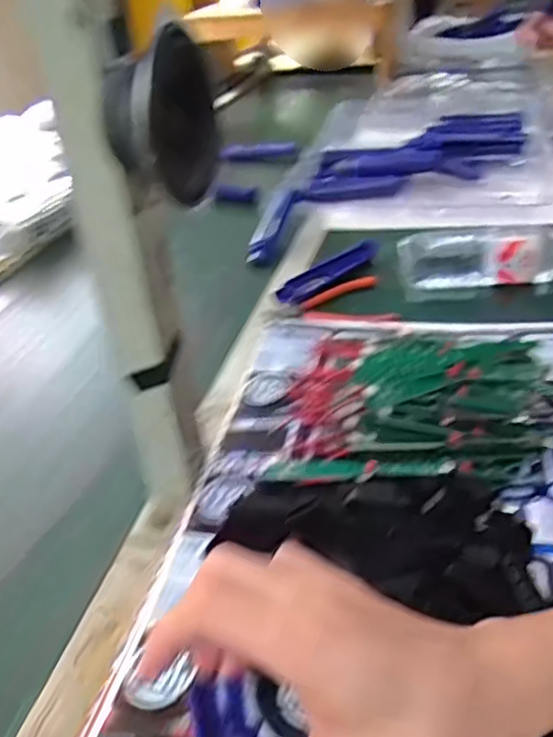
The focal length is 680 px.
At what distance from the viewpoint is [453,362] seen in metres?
0.554

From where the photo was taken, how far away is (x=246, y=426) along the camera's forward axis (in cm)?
60.6

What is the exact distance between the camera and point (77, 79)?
0.378 meters

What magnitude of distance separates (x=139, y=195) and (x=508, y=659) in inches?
12.53

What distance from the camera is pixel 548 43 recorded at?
1.538 m

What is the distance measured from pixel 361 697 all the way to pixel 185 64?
33.3 centimetres

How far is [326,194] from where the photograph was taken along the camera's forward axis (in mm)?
1078

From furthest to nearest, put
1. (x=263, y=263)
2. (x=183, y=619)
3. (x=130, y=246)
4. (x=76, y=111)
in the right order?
(x=263, y=263), (x=130, y=246), (x=76, y=111), (x=183, y=619)

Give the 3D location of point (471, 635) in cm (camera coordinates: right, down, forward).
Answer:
(8.1, 11.0, 28.2)

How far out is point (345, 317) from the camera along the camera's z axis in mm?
739

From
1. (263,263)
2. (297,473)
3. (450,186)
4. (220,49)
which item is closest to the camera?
(297,473)

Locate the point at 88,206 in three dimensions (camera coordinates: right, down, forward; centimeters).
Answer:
(-11.6, -10.0, 41.7)

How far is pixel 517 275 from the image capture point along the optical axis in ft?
2.559

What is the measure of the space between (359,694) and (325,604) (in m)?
0.036

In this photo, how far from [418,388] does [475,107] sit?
4.140ft

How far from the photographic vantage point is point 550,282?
2.577ft

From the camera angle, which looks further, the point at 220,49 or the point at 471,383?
the point at 220,49

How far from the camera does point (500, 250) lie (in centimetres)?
75.8

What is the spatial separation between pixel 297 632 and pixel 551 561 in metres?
0.262

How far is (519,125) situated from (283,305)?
0.666 meters

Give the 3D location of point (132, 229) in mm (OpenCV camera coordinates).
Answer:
(-90, -88, 427)

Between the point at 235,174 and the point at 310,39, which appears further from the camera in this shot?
the point at 310,39
